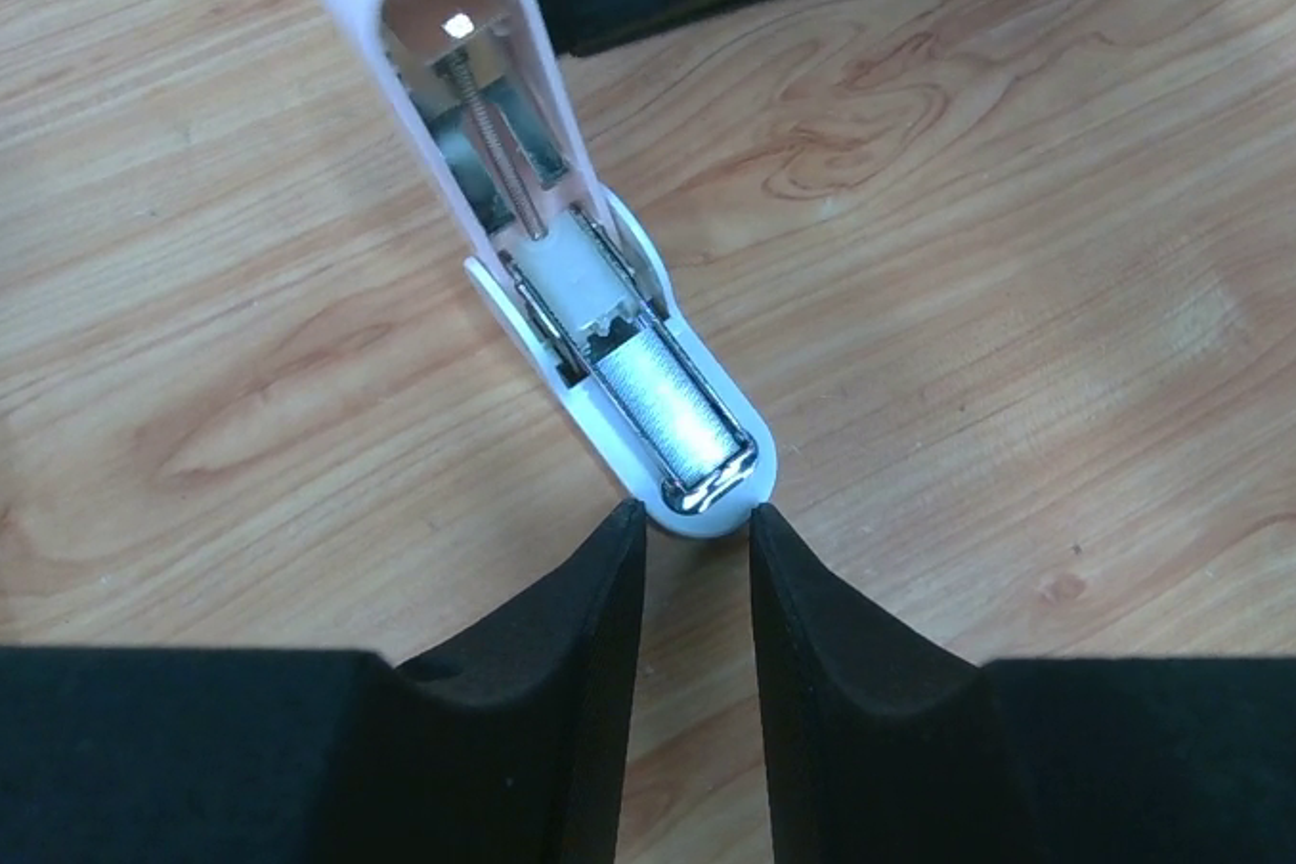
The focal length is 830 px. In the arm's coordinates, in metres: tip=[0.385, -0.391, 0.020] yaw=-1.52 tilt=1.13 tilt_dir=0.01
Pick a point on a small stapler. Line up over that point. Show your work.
Small stapler: at (610, 295)
Going straight down, the gripper lands at: (695, 520)
Offset right in the picture ≈ -0.016 m
Offset up in the picture ≈ 0.037 m
Picture right, in the arm's axes = (cos(yaw), sin(yaw)) = (cos(-1.52), sin(-1.52)) = (0.051, -0.999)
Picture up, in the arm's axes = (-sin(yaw), cos(yaw)) = (0.999, 0.051)
Move = offset right * picture right + offset up * picture up = -0.016 * (0.051, -0.999) + 0.037 * (0.999, 0.051) = (0.036, 0.018) m
New position = tip + move = (0.385, -0.391) + (0.036, 0.018) = (0.421, -0.373) m
Length of the move = sqrt(0.036^2 + 0.018^2) = 0.040 m
Already lined up (within 0.02 m)? 0.040 >= 0.02, so no
